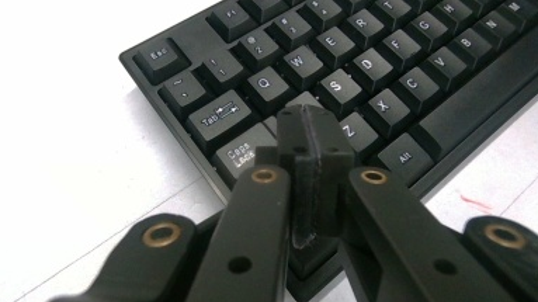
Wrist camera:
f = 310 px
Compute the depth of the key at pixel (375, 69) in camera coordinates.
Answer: 0.131 m
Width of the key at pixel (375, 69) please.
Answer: 0.017 m
